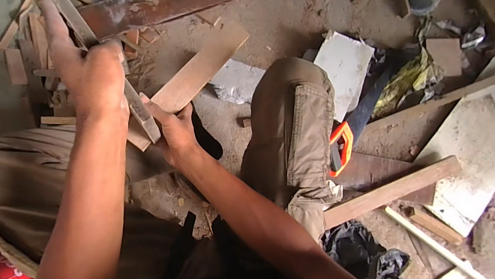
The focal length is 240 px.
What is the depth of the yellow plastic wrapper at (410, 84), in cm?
77.8
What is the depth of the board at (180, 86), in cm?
48.0
